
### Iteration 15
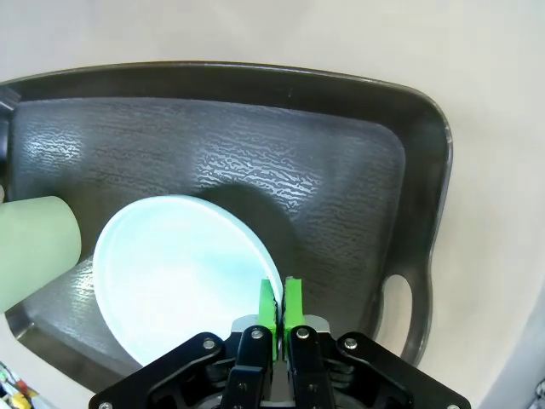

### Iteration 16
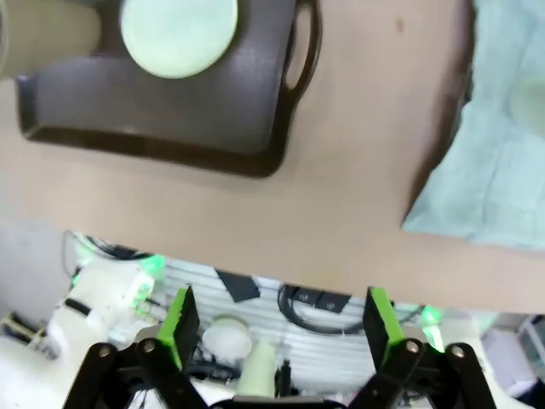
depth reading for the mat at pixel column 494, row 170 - 31.9 cm.
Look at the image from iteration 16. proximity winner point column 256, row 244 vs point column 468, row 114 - Point column 468, row 114.
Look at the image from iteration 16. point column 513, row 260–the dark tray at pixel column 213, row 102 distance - 49.7 cm.
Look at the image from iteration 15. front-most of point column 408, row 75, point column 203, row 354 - Point column 203, row 354.
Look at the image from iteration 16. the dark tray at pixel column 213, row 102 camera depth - 32.3 cm.
